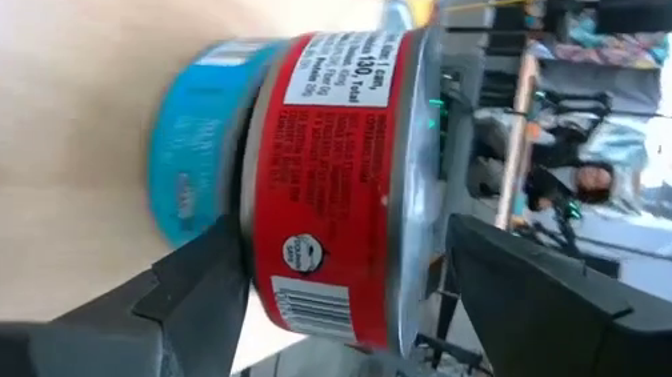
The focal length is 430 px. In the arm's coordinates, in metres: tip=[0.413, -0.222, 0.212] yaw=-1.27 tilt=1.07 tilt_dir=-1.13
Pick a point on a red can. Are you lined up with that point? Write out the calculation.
Red can: at (332, 183)
Going straight down, the gripper lands at: (214, 199)
Gap right in the image ~ -0.010 m (as if seen from straight overhead; perspective puts the point's pixel right of the landing spot)
Gap up in the image ~ 0.015 m
Image right, in the arm's axes = (cos(yaw), sin(yaw)) = (cos(-1.27), sin(-1.27)) = (0.296, -0.955)
Image up, in the arm's axes = (-sin(yaw), cos(yaw)) = (0.955, 0.296)
Move = gap right * image right + gap up * image up = -0.010 * (0.296, -0.955) + 0.015 * (0.955, 0.296) = (0.011, 0.014) m
Target = tip + move = (0.413, -0.222) + (0.011, 0.014) = (0.424, -0.208) m
Length of the move = sqrt(0.011**2 + 0.014**2) = 0.018 m
Lined up (within 0.02 m)? 0.018 < 0.02, so yes
